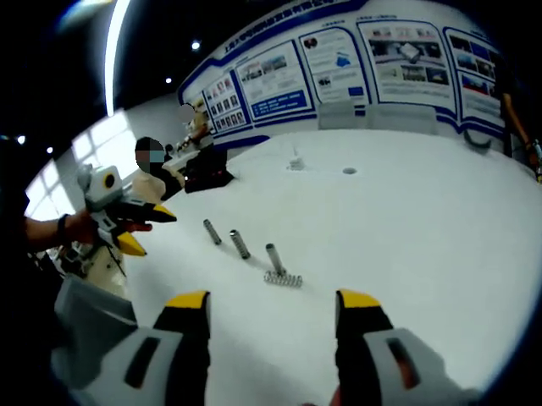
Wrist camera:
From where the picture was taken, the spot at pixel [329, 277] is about 22 cm away.
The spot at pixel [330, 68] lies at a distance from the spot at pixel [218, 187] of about 198 cm.
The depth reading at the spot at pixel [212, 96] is 285 cm.
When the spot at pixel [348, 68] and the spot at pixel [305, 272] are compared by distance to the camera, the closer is the spot at pixel [305, 272].
